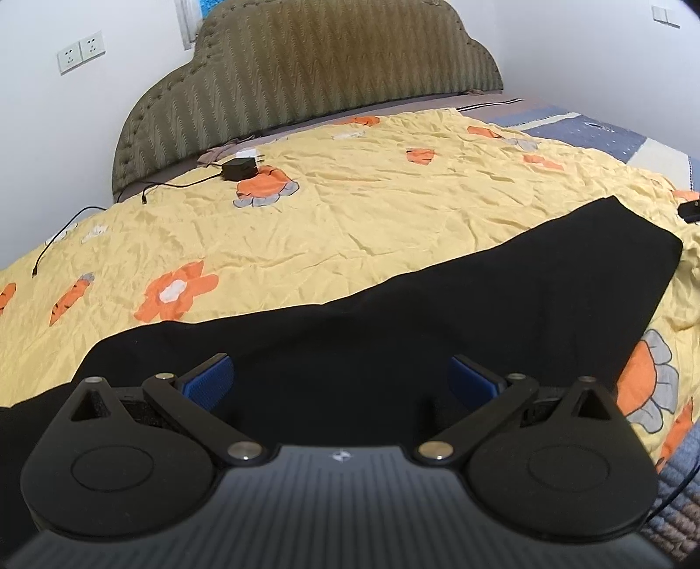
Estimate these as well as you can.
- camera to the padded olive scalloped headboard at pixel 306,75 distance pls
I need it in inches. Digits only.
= 42.0
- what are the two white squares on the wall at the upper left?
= wall power sockets
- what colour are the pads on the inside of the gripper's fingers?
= dark blue
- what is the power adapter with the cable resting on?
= it's on the bed, on top of the patterned sheet.
